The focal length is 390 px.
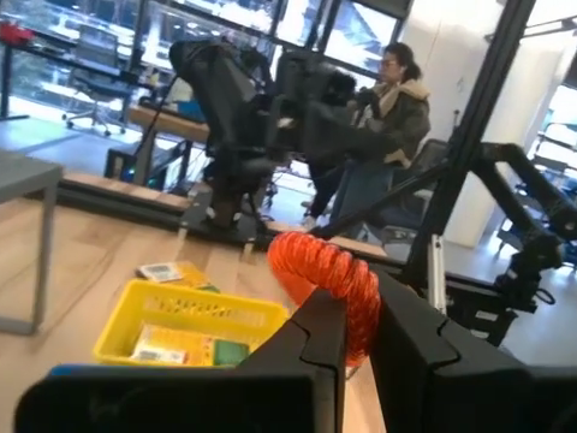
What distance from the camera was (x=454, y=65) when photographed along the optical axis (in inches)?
148.85

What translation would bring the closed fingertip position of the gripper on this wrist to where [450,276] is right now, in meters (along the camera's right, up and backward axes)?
(0.306, -0.100, -0.649)

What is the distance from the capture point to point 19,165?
30.1 centimetres

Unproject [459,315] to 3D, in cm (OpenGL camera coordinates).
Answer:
(33.3, -19.2, -72.5)

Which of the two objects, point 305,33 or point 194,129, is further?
point 305,33

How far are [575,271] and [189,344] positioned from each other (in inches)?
221.41

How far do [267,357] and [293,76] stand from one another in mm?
495

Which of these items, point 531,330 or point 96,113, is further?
point 96,113

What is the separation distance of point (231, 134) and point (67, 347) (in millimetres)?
372

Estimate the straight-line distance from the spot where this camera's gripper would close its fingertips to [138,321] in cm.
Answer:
32.3

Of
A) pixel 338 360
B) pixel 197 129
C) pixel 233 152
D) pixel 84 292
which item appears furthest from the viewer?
pixel 197 129

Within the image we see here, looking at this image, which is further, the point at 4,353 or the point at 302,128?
the point at 302,128

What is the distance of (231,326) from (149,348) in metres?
0.083

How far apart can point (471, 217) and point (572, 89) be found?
1.836 m

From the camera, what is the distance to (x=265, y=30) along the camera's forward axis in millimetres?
3933

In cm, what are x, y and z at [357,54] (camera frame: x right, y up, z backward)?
(71.7, 166.6, -396.5)

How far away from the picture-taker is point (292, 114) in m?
0.442

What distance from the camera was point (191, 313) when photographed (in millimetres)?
388

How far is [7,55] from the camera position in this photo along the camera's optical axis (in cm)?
402.0

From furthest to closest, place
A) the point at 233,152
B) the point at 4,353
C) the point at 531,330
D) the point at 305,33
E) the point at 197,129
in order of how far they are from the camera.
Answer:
1. the point at 305,33
2. the point at 531,330
3. the point at 197,129
4. the point at 233,152
5. the point at 4,353

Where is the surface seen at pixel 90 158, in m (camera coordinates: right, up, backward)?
(-1.773, 0.526, -3.672)

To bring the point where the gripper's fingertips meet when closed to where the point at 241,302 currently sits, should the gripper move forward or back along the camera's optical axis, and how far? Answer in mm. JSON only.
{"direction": "forward", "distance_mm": 287}

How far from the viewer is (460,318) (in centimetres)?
72.6

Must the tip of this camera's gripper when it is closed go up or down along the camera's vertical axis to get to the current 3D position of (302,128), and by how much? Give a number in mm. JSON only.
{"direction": "up", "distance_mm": 120}

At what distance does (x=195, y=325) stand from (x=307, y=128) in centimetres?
23.9

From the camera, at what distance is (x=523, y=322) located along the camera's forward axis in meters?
2.903

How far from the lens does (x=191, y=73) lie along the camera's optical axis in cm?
69.4
